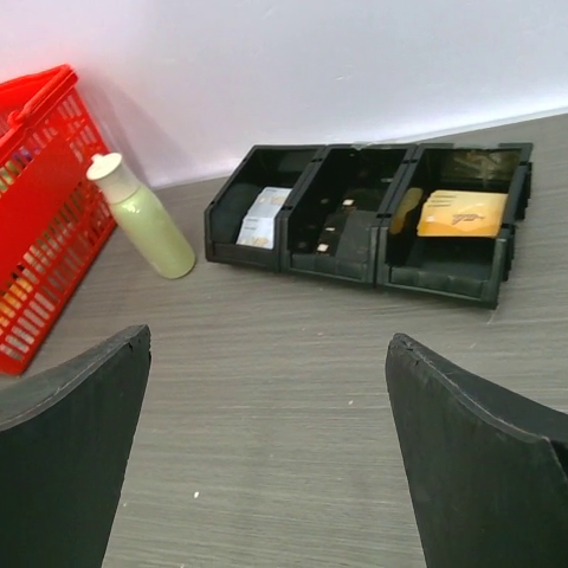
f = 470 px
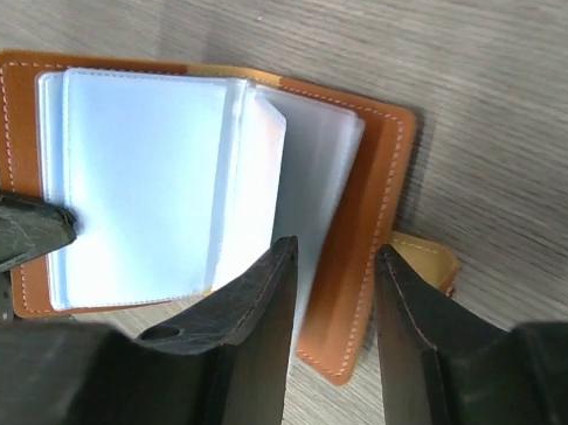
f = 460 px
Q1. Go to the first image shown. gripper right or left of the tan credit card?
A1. Left

